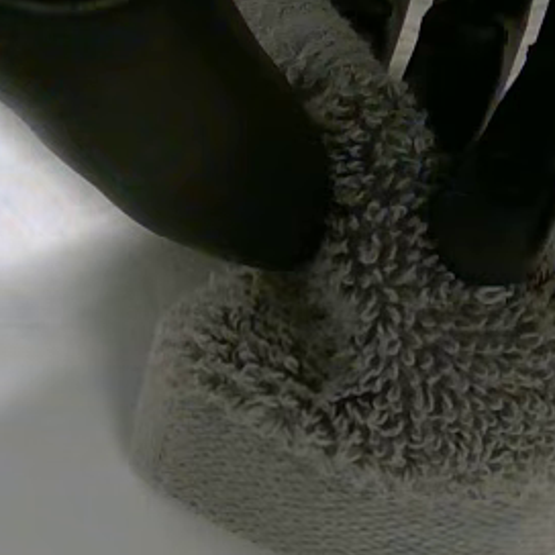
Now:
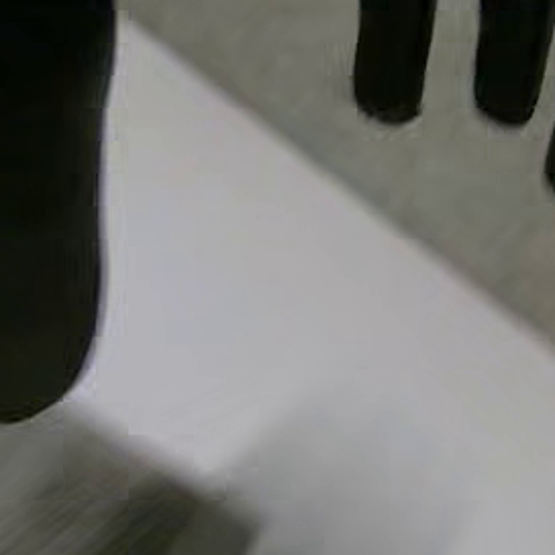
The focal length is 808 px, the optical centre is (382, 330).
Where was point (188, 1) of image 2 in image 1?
out of view
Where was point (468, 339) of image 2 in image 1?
out of view
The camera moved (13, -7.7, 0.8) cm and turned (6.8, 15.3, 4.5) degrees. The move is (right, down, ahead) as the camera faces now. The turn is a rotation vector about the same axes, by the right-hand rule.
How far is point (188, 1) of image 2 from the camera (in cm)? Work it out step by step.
Same point in image 1: out of view, so can't triangulate
Depth ~ 64.3 cm
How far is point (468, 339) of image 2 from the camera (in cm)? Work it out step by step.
Same point in image 1: out of view, so can't triangulate
Depth ~ 56.4 cm
